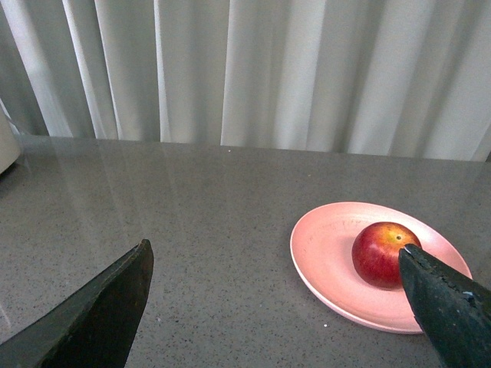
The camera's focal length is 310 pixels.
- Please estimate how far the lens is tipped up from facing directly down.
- 59°.
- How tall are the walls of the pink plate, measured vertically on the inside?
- 2cm.
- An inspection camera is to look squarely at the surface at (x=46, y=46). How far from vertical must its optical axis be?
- 88°.
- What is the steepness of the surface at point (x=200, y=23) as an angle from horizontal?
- 86°.
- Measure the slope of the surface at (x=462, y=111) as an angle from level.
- 87°.
